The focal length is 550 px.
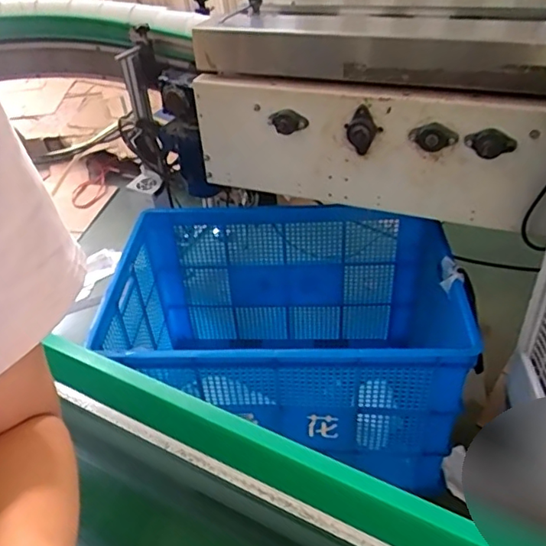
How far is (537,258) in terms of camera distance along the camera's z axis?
4.013 feet

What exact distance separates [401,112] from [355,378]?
529 millimetres

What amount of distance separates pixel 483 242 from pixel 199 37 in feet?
2.531

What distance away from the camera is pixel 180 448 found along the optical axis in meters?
0.454

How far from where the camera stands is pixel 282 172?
4.172 feet

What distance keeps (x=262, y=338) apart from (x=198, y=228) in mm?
402

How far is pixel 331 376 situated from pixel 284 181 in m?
0.467

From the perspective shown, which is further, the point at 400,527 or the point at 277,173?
the point at 277,173

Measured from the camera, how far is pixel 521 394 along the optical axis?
113.2cm

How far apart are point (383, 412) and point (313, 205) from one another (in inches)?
20.94

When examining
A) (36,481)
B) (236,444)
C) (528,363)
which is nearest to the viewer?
(36,481)

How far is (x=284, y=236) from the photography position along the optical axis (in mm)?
1466

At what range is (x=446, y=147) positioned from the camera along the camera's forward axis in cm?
105.7

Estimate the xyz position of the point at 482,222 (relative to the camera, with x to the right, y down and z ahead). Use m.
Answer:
(0.436, -0.106, 1.179)

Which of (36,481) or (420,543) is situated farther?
(420,543)

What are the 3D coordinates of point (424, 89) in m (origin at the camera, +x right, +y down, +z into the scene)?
(0.288, -0.350, 1.075)

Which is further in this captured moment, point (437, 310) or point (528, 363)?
point (437, 310)

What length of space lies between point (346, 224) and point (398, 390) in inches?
18.49

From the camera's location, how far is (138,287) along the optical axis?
4.630ft

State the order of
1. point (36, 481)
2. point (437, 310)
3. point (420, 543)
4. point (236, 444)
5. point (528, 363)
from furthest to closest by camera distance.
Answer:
point (437, 310) → point (528, 363) → point (236, 444) → point (420, 543) → point (36, 481)

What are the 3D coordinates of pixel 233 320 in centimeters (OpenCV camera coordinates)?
(-11.7, 14.2, 163.3)

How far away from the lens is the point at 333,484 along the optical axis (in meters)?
0.355

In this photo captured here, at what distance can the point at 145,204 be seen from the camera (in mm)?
1612
